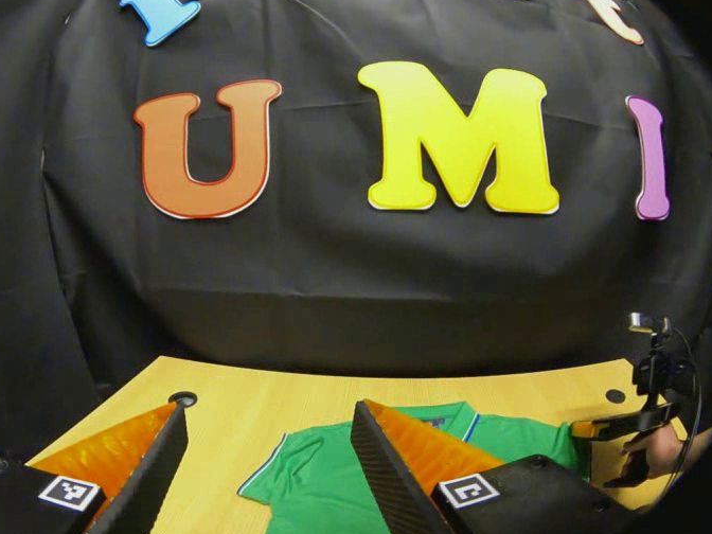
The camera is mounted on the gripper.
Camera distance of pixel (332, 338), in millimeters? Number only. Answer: 588
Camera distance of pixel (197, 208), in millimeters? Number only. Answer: 552
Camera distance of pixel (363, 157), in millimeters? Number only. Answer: 525
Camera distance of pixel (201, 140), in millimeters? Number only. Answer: 538
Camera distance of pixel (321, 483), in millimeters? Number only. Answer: 340
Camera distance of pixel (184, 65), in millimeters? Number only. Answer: 512
